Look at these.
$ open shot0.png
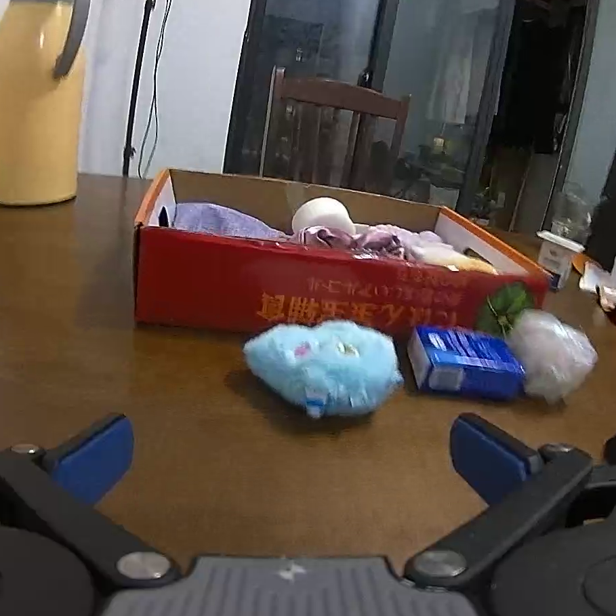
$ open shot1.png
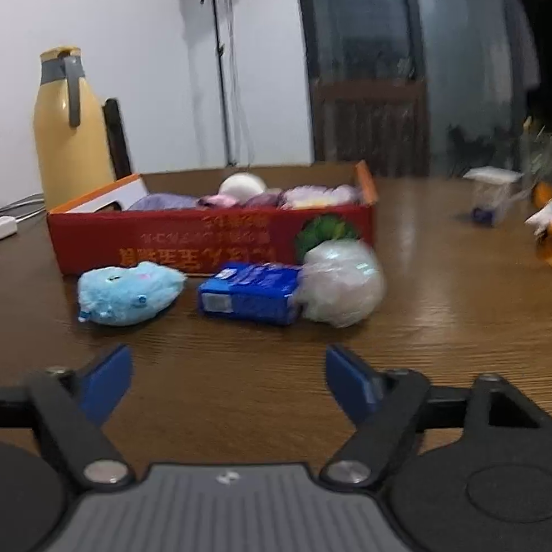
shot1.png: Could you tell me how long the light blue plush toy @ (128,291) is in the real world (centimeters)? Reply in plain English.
Estimated 8.7 centimetres.
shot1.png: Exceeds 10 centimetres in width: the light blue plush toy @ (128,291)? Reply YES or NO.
NO.
